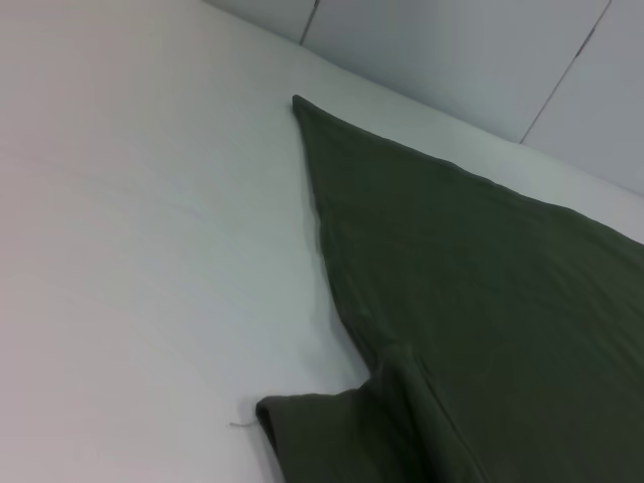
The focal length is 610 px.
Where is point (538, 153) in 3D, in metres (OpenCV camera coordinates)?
(0.362, -0.150, 1.000)

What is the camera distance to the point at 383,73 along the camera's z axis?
2.992ft

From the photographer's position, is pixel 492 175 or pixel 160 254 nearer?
pixel 160 254

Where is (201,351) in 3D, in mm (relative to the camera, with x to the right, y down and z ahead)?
(-48, 45, 257)

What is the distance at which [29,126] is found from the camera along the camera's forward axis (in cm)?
35.5

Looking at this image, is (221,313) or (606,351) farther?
(606,351)

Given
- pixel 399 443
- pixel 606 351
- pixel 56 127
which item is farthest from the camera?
pixel 606 351

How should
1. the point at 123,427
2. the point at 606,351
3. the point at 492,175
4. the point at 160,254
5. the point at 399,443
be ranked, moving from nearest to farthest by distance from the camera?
1. the point at 123,427
2. the point at 399,443
3. the point at 160,254
4. the point at 606,351
5. the point at 492,175

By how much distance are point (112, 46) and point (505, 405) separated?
0.43 metres

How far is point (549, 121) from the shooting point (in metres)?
0.99

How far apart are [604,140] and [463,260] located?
0.69 meters

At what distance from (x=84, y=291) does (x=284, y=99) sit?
1.362 ft

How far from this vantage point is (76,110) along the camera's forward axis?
0.40 m

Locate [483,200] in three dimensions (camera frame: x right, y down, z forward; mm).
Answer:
(170, -45, 622)

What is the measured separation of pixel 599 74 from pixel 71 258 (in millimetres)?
922

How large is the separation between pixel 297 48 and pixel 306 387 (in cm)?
68.2

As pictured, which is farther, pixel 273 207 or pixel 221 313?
pixel 273 207

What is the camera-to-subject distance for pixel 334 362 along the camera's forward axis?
29.1 centimetres

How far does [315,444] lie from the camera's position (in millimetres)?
241

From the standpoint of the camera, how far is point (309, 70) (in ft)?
2.56

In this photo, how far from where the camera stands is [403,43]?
2.933 feet

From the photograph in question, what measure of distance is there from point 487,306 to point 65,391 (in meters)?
0.29

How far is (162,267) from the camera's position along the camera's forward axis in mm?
296
